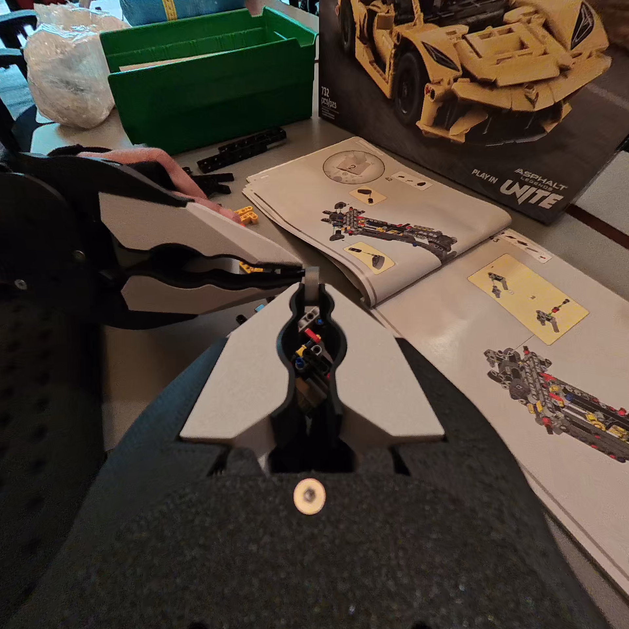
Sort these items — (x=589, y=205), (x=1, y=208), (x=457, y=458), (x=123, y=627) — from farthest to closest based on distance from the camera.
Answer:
(x=589, y=205), (x=1, y=208), (x=457, y=458), (x=123, y=627)

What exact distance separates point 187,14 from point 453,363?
1241mm

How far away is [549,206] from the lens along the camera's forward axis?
0.911ft

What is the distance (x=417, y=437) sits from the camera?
0.064 m

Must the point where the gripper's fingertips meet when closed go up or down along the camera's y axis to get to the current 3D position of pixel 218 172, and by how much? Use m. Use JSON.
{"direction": "up", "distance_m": 0.188}

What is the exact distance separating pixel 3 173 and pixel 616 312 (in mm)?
417

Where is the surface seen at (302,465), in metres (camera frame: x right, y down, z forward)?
(-0.008, 0.101, 0.176)

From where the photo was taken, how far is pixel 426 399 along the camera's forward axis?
0.239 feet

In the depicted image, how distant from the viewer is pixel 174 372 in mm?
218

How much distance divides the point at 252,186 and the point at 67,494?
344mm

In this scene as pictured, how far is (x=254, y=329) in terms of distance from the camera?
99 mm

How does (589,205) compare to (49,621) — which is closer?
(49,621)

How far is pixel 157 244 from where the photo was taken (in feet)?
0.443

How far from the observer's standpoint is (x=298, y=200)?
32.9 cm

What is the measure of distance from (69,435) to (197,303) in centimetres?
13.3

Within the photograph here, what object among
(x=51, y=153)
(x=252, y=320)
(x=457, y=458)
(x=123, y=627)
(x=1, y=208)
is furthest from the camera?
(x=51, y=153)

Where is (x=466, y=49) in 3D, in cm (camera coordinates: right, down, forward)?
(14.9, -26.0, 25.9)

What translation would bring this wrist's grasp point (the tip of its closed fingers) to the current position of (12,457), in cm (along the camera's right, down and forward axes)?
(-19.2, 10.7, 1.7)

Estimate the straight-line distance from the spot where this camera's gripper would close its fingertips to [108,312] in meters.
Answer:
0.123

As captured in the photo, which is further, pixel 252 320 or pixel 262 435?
pixel 252 320

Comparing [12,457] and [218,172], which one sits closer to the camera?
[12,457]

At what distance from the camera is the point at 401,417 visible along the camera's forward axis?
6.8cm

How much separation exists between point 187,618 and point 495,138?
39.4cm

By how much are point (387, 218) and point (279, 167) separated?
18.6 centimetres

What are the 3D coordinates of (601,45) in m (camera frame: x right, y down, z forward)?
(0.217, -0.203, 0.200)

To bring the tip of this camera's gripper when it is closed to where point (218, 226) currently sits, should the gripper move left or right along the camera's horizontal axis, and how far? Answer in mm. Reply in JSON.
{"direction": "left", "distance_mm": 48}

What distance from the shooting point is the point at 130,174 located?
122mm
